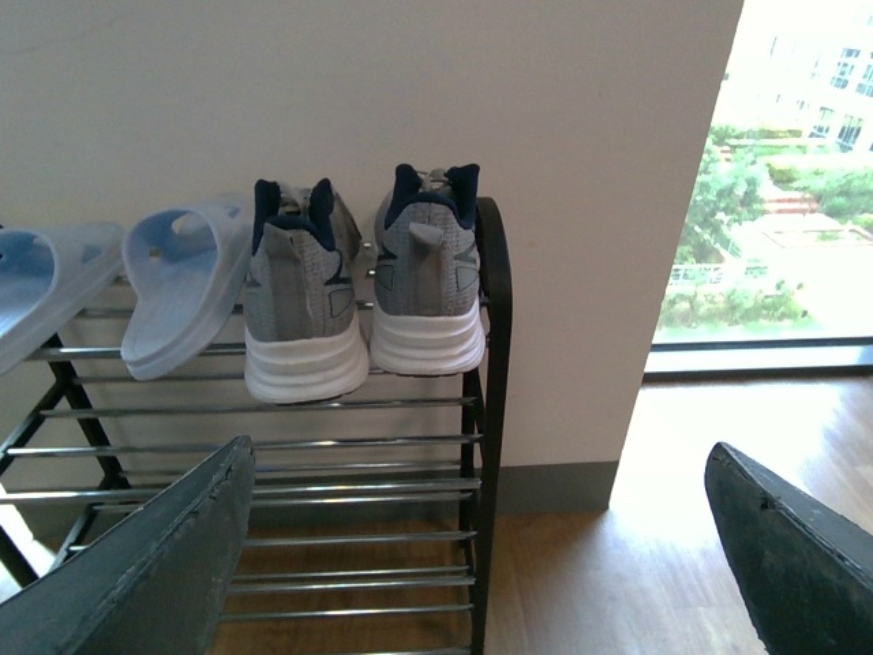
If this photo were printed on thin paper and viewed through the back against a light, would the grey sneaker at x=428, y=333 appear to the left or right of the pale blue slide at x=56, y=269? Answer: Left.
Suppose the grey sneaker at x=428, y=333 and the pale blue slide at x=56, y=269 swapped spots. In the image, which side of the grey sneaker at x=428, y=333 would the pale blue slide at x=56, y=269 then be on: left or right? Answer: Right.
